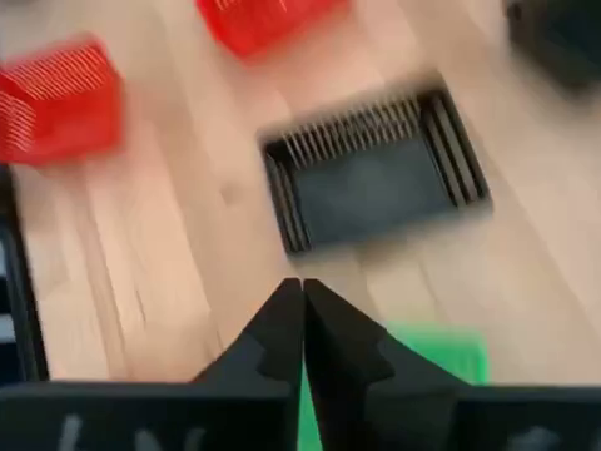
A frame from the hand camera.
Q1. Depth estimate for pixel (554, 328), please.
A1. 32.1 cm from the camera.

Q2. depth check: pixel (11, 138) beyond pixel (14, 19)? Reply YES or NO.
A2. NO

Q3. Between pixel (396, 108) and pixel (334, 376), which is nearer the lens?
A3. Going with pixel (334, 376).

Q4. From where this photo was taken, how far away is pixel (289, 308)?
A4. Around 8.1 cm.

